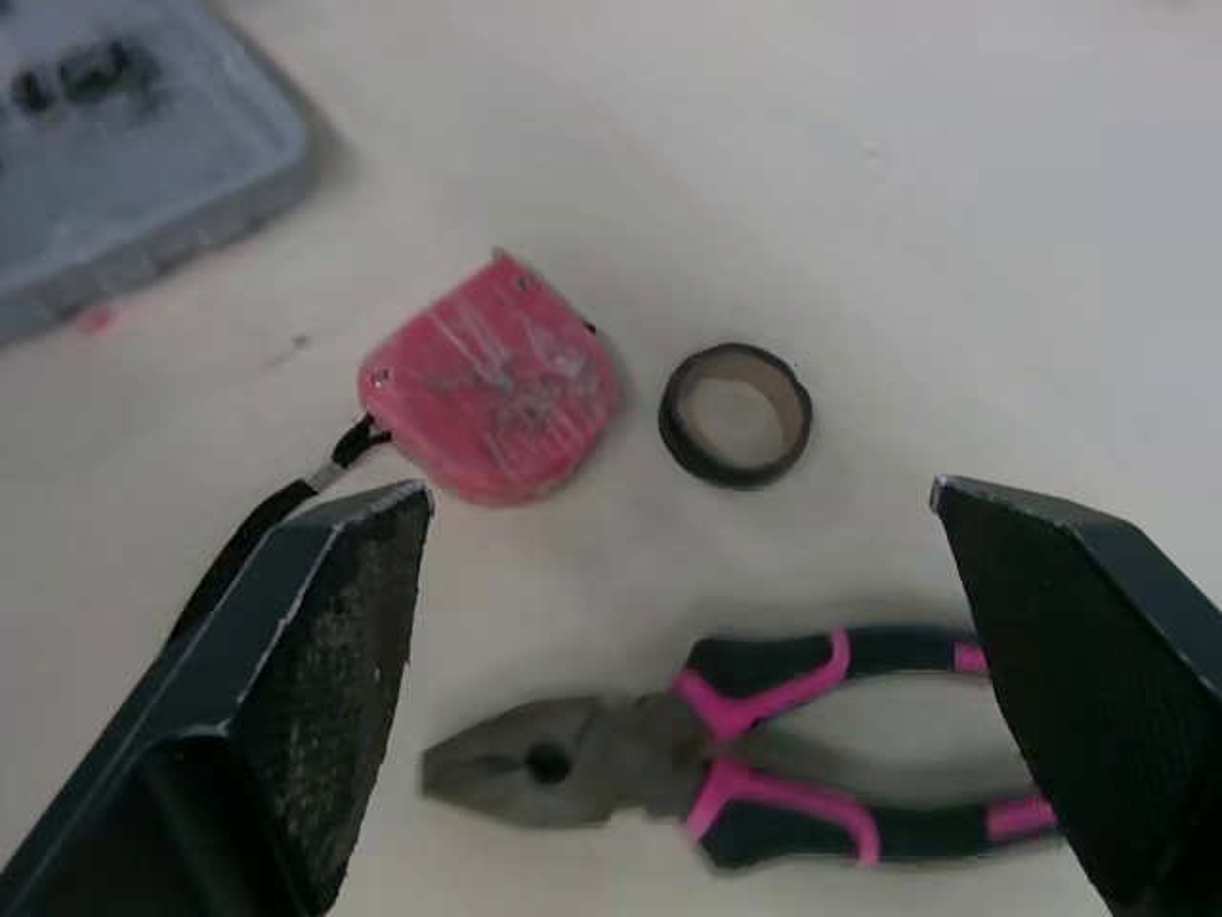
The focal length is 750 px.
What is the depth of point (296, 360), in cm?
21.1
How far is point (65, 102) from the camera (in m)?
0.225
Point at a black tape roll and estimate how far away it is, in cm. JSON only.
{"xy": [749, 363], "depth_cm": 22.2}
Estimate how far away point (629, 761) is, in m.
0.165
